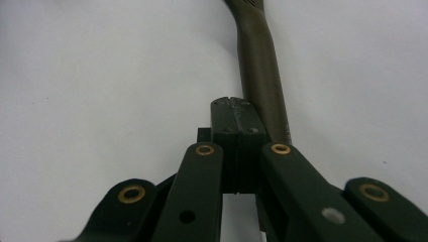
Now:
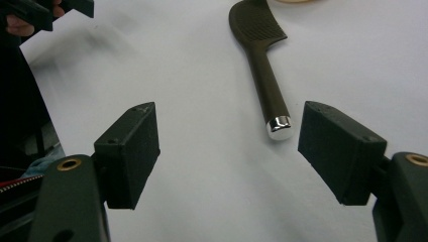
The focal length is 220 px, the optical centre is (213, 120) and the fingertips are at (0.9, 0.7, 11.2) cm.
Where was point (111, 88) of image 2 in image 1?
[51, 66]
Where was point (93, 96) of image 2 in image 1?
[24, 77]
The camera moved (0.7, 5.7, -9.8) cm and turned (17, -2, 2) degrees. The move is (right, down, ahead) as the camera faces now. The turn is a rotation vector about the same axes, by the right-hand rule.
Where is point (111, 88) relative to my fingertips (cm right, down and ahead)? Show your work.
In image 1: (51, 66)
Lens distortion: small
With the camera's turn undone = (51, 66) rotated by (-17, 2, -2) degrees = (66, 138)
Disparity in y = 138 - 88 = 50 px
Pixels from centre = 138 - 120 = 18 px
Depth = (focal length · move down - pixels from centre · move ahead) / disparity = (220 · 5.7 - 18 · (-9.8)) / 50 = (1254 - (-176.4)) / 50 = 1430.4 / 50 = 28.6 cm
Right of the camera = (x - centre x) · depth / focal length = (111 - 213) · 28.6 / 220 = -13.3 cm
Down from the camera = (y - centre y) · depth / focal length = (88 - 120) · 28.6 / 220 = -4.2 cm
From the fingertips = (right, down, depth) - fingertips = (-13.3, -4.2, 28.6) - (0.9, 0.7, 11.2) = (-14.2, -4.9, 17.4) cm
Is that point where the fingertips would close? no
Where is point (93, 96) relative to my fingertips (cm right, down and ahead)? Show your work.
In image 1: (24, 77)
Lens distortion: small
With the camera's turn undone = (24, 77) rotated by (-17, 2, -2) degrees = (38, 149)
Disparity in x = 38 - 93 = -55 px
Pixels from centre = 38 - 213 = -175 px
Depth = (focal length · move right - pixels from centre · move ahead) / disparity = (220 · 0.7 - (-175) · (-9.8)) / (-55) = (154 - 1715) / (-55) = -1561 / (-55) = 28.4 cm
Right of the camera ≈ -15.6 cm
Down from the camera ≈ -3.2 cm
From the fingertips = (right, down, depth) - fingertips = (-15.6, -3.2, 28.4) - (0.9, 0.7, 11.2) = (-16.5, -3.9, 17.2) cm
Is that point where the fingertips would close? no
